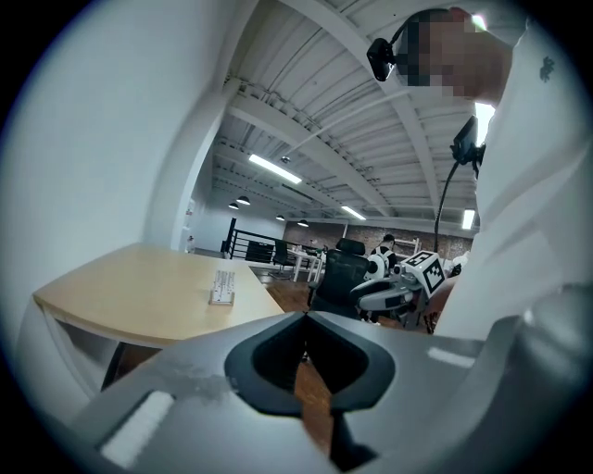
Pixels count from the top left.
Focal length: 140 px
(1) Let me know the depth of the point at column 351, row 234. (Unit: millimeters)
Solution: 5226
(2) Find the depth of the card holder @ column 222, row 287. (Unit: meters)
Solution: 0.528
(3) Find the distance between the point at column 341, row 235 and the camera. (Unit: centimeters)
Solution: 518.3
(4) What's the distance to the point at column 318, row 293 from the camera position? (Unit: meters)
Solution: 1.565
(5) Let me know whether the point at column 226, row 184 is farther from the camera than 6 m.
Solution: No
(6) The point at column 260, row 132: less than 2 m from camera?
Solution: No
